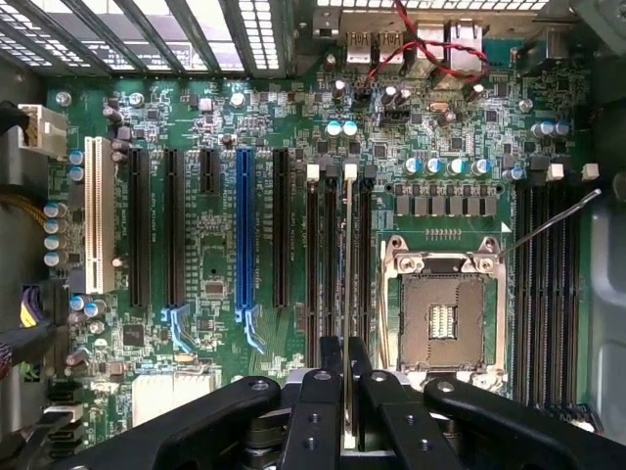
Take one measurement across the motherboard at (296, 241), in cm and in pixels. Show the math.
Actual size ≈ 29.0 cm
Opposite edges: (49, 265), (549, 217)
Size in pixels = √((549 − 49)² + (265 − 217)²) = 502 px
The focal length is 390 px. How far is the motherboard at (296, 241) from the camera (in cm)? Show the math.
Distance = focal length × actual size / size in pixels = 390 × 29.0 / 502 = 22.5 cm
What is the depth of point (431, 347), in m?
0.23
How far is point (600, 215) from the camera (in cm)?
22.8
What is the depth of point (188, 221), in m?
0.23
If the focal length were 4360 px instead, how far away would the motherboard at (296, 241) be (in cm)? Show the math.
Distance = focal length × actual size / size in pixels = 4360 × 29.0 / 502 = 251.9 cm
